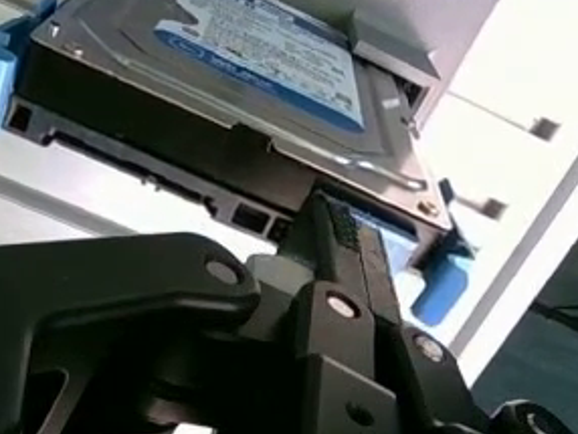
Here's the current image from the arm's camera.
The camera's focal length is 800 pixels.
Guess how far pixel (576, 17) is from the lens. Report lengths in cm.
31.7

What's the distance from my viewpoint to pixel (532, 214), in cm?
35.2

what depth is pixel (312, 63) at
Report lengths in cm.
24.4

